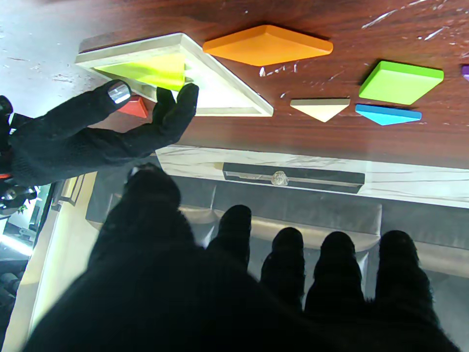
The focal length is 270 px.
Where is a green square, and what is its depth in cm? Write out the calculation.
Position in the image: (398, 82)
Edge pixels: (367, 78), (432, 88)
Size in pixels = sqrt((432 - 367)^2 + (88 - 78)^2) = 66 px
Physical size: about 5.0 cm
Depth = focal length * physical size / size in pixels = 270 * 5.0 / 66 = 20.5 cm
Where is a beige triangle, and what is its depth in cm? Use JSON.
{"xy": [333, 104], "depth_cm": 27.7}
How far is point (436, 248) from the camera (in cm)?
52.9
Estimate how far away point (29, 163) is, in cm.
22.7
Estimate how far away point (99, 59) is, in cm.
24.6
